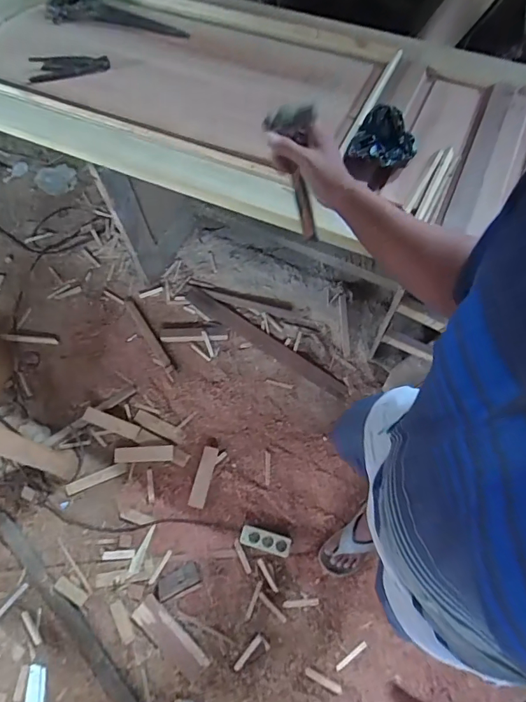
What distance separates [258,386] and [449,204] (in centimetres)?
94.7

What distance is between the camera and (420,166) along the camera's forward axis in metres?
1.002

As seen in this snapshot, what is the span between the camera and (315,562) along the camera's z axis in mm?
1397

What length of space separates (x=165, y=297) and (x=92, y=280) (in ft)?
1.128

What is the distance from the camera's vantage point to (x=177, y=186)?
39.68 inches

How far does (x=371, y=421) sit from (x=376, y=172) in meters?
0.593

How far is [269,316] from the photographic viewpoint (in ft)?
5.865

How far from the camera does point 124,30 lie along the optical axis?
1.281 metres

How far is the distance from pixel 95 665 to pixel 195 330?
115.3 centimetres

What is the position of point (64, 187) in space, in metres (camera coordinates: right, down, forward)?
(-0.995, -0.820, 2.134)

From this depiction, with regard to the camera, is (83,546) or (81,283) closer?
(83,546)

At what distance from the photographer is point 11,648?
1287 millimetres

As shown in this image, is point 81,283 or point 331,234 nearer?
point 331,234

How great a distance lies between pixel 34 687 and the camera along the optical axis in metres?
1.248

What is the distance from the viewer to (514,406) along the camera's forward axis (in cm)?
26.8

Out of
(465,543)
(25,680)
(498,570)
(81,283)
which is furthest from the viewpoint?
(81,283)

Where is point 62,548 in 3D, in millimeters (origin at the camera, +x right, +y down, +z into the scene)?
(-659, 650, 1399)

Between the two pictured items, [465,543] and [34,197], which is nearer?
[465,543]

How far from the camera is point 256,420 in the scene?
159.7cm

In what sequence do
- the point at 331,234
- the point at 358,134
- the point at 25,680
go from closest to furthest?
the point at 331,234, the point at 358,134, the point at 25,680

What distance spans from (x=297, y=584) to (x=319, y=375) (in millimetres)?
733

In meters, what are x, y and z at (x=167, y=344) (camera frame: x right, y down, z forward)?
(-0.387, -0.027, 1.718)

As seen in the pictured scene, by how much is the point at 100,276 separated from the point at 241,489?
3.634 ft
